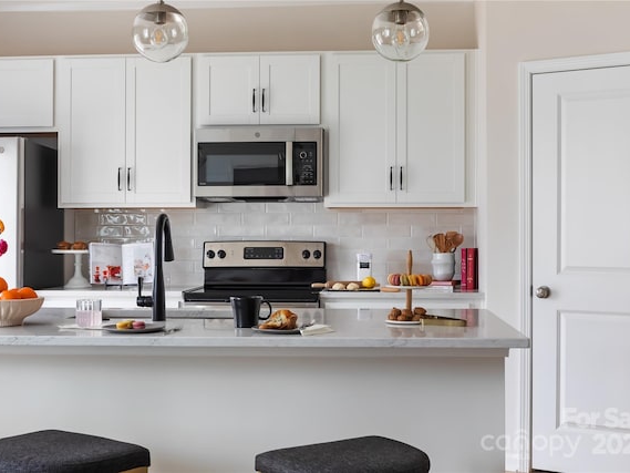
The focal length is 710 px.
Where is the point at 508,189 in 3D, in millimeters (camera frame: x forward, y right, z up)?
(3664, 999, 240)

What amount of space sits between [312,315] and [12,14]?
3.24 metres

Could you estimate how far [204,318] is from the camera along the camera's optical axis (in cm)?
259

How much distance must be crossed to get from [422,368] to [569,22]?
7.18ft

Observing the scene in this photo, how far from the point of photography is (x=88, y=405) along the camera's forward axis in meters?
2.29

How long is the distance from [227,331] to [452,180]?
7.18 feet

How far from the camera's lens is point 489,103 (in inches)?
146

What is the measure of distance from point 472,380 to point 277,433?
0.63 metres

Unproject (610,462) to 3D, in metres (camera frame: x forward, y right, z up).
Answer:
(3.45, 1.44, -1.10)

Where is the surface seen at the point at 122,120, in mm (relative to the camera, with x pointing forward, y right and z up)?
(4172, -1125, 679)

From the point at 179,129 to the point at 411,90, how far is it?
1.35 m

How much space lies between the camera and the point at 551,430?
356 cm

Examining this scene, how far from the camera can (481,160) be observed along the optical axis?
392 centimetres

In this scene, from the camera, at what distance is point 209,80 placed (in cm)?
412

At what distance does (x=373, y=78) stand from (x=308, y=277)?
1.24 m

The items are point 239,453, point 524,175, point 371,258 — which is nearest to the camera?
point 239,453

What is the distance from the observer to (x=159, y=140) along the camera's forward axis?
4.14 metres

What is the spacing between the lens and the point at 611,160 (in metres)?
3.45

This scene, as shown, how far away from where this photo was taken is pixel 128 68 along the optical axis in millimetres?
4167

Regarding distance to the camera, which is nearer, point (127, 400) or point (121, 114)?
point (127, 400)

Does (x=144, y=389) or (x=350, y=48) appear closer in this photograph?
(x=144, y=389)

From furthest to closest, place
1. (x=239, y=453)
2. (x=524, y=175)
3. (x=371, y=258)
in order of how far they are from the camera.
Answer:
1. (x=371, y=258)
2. (x=524, y=175)
3. (x=239, y=453)

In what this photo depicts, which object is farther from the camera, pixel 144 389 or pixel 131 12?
pixel 131 12
